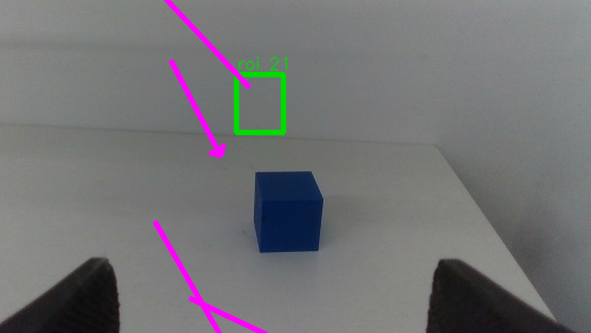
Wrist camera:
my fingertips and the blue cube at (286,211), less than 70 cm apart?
yes
